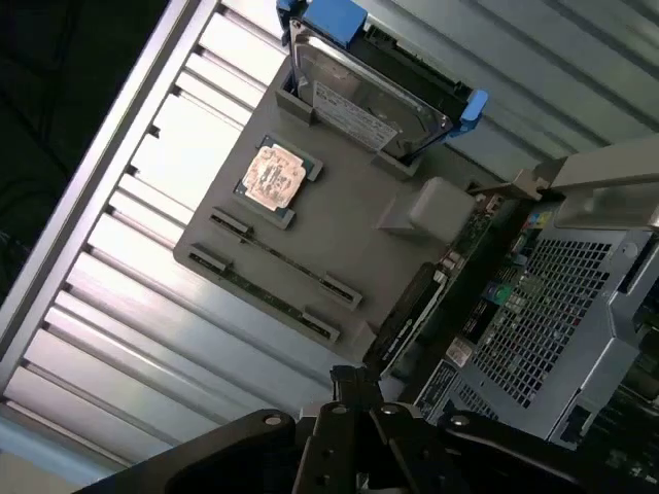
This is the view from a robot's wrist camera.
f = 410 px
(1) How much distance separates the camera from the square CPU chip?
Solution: 34 cm
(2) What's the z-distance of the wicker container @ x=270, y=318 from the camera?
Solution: wicker container not visible
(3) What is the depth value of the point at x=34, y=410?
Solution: 37 cm
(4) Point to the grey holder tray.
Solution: x=344, y=221
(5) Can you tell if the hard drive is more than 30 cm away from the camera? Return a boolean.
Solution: false
